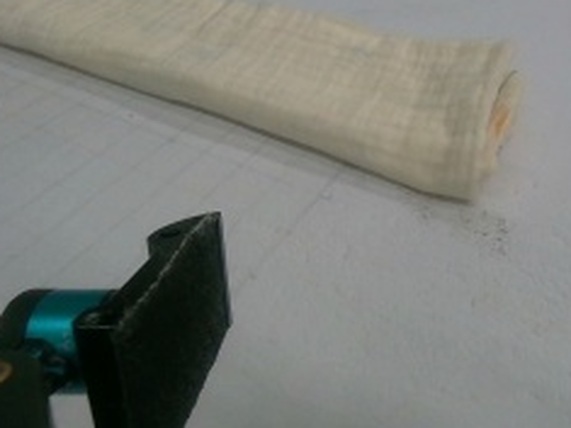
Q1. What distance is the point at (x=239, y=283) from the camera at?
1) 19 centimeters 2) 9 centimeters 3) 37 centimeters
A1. 1)

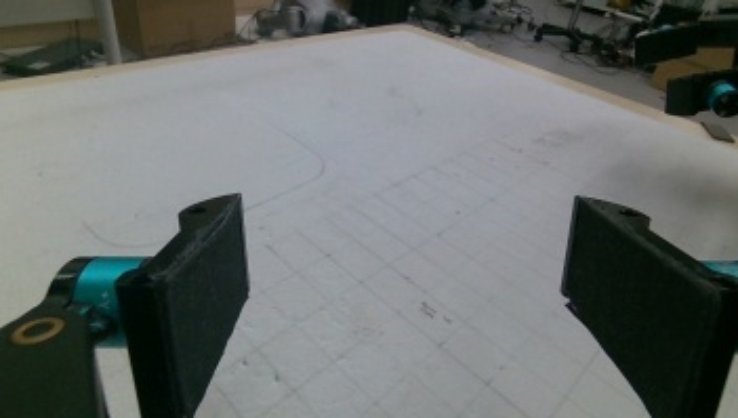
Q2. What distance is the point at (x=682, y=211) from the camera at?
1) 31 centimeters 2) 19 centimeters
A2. 1)

